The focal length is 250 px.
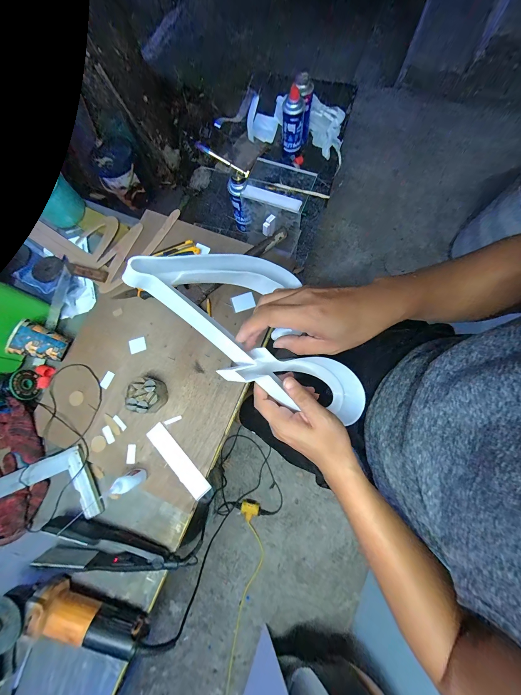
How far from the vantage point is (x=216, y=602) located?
1.08m

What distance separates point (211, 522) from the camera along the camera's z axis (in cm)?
118.5

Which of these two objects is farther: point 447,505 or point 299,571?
point 299,571

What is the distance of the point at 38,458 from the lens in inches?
21.24

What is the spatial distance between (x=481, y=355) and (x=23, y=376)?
82.5 cm

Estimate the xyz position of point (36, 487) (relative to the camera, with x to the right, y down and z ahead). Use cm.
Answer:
(-49.0, 30.6, 54.1)

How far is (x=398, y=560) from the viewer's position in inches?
10.92

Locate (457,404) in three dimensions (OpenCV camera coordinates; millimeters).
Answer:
(211, 61, 266)

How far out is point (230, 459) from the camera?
1.22m

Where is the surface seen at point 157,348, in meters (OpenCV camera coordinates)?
(-0.238, 0.003, 0.570)

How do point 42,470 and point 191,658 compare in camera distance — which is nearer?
point 42,470

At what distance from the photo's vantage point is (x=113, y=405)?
21.71 inches

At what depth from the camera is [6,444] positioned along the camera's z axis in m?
0.56

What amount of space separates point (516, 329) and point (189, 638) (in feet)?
5.36

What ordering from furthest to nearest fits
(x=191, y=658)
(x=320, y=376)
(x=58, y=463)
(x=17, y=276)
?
(x=191, y=658) > (x=17, y=276) > (x=58, y=463) > (x=320, y=376)

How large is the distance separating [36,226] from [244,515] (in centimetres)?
131.5

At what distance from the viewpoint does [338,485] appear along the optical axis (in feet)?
0.97

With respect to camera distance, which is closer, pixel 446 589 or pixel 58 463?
pixel 446 589

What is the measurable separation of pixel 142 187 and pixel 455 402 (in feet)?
5.23

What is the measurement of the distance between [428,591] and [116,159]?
168.6 cm

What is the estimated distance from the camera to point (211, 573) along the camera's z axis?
3.647 feet

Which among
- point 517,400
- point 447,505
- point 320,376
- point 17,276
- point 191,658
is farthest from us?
point 191,658

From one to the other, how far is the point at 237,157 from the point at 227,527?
1.50 metres
